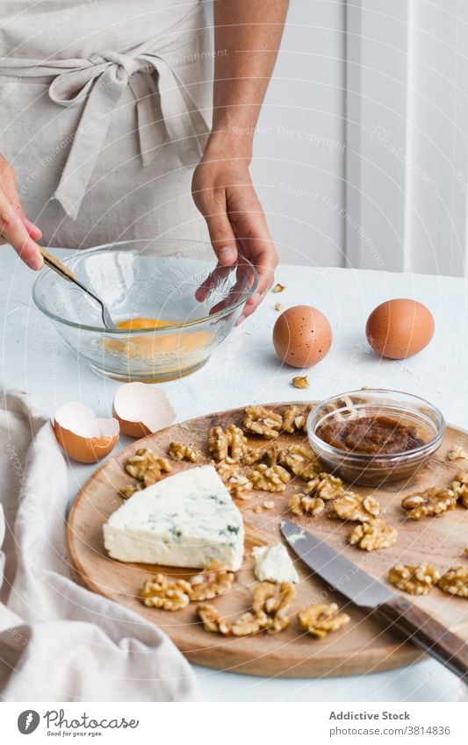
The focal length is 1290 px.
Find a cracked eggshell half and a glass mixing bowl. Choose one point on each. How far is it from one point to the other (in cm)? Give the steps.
Cracked eggshell half: at (84, 433), depth ≈ 100.7 cm
Glass mixing bowl: at (150, 297), depth ≈ 120.3 cm
Difference across the image ≈ 12.4 cm
Depth difference = 120.3 - 100.7 = 19.6 cm
Straight-line distance = √(difference across the image² + depth difference²) = √(12.4² + 19.6²) = 23.2 cm
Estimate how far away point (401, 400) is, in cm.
102.5
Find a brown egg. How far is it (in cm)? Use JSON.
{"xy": [399, 328], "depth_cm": 109.8}
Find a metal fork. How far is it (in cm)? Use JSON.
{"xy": [78, 283], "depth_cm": 108.7}
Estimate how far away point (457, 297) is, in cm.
121.9
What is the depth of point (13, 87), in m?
1.307
